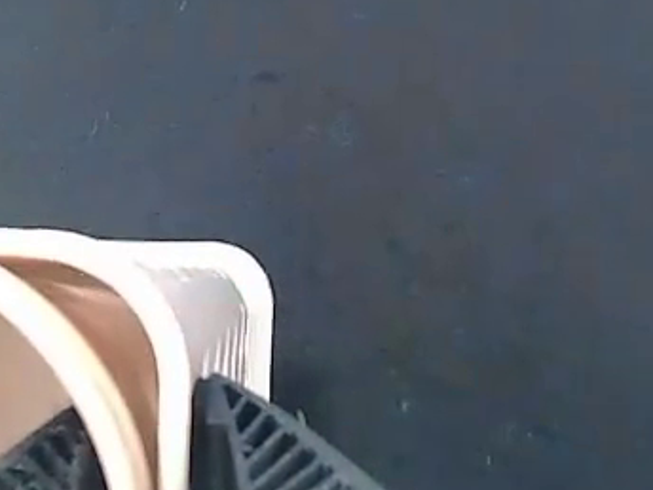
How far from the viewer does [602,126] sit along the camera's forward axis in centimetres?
30.9

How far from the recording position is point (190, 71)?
1.040 ft

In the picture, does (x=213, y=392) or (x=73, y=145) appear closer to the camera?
(x=213, y=392)

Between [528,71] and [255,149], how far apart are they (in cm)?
10.2

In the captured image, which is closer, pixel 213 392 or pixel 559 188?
pixel 213 392

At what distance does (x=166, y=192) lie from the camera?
0.292 m

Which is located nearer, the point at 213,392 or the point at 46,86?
the point at 213,392

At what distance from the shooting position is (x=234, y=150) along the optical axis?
0.301 metres

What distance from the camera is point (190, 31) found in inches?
12.83

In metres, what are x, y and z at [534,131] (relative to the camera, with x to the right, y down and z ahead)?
(0.070, -0.039, 0.307)

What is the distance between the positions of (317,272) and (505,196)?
0.068 meters

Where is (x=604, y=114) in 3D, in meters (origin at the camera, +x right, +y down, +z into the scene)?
(0.094, -0.044, 0.311)

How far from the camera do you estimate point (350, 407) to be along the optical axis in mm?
257

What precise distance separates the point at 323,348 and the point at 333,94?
99 mm

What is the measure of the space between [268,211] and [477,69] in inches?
3.73

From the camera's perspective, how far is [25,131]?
0.991ft

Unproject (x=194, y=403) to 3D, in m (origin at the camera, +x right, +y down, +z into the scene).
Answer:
(-0.019, 0.023, 0.124)

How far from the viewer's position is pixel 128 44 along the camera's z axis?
32.2cm

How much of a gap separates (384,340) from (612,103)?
121 millimetres

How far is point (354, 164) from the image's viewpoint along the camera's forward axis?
29.9 centimetres

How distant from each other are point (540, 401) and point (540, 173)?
0.080m
